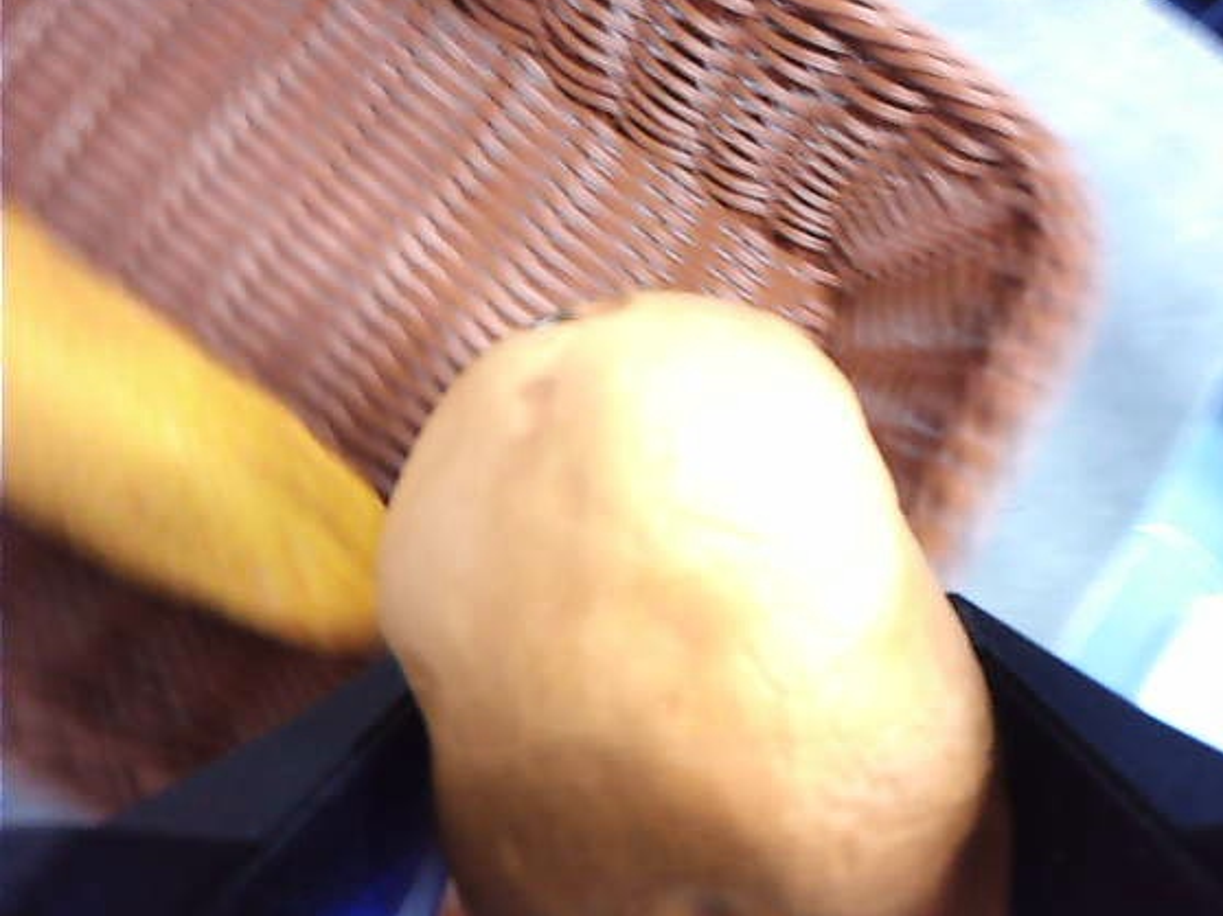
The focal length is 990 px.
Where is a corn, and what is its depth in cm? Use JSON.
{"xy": [154, 463], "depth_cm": 22.9}
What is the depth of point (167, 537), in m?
0.23
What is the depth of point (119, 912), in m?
0.07
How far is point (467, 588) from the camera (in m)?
0.09
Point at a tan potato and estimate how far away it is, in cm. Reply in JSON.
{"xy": [691, 649], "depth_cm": 8.4}
